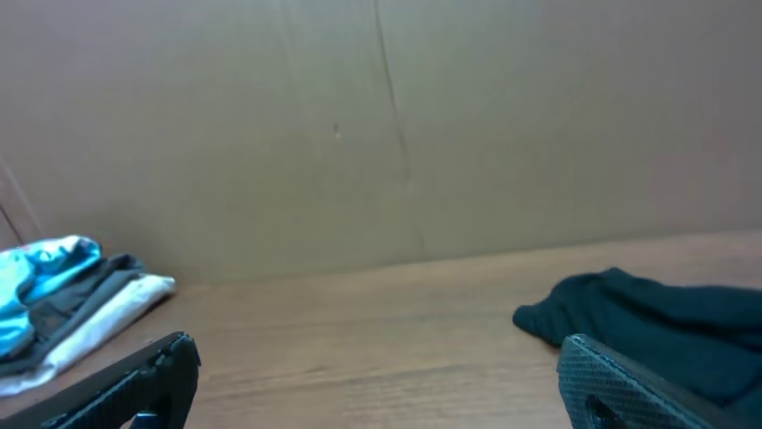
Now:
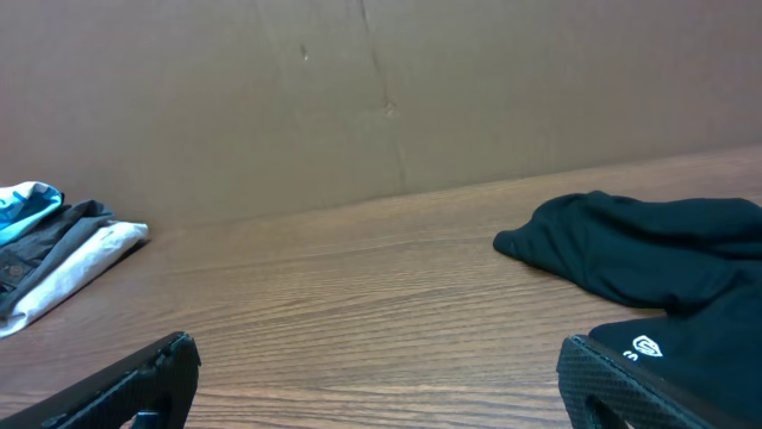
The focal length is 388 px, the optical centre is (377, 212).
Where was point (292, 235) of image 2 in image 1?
[313, 297]
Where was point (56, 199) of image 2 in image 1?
[95, 253]
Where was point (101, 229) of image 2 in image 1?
[132, 282]
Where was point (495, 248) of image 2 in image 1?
[515, 323]
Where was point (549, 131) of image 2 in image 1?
[565, 207]
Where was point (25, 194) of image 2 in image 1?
[69, 249]
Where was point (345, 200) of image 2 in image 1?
[366, 264]
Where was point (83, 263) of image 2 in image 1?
[112, 316]
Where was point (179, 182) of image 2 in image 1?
[208, 240]
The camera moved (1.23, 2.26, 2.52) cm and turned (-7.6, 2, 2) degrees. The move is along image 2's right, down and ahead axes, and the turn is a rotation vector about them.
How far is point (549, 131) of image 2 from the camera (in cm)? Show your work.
Match in image 1: (565, 207)
Lens distortion: small
Without the rotation = (565, 207) rotated by (7.6, -2, -2) degrees = (549, 149)
Parallax in y = 149 - 131 = 18 px
Pixels from centre = 149 - 212 = -63 px
Depth = (focal length * move down - pixels from centre * move ahead) / parallax = (388 * 2.26 - (-63) * 2.52) / 18 = (876.88 - (-158.76)) / 18 = 1035.64 / 18 = 57.5 cm
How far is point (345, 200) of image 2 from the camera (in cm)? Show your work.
Match in image 1: (366, 264)
Lens distortion: small
Without the rotation = (366, 264) rotated by (7.6, -2, -2) degrees = (353, 213)
Parallax in y = 213 - 200 = 13 px
Pixels from centre = 213 - 212 = 1 px
Depth = (focal length * move down - pixels from centre * move ahead) / parallax = (388 * 2.26 - 1 * 2.52) / 13 = (876.88 - 2.52) / 13 = 874.36 / 13 = 67.3 cm
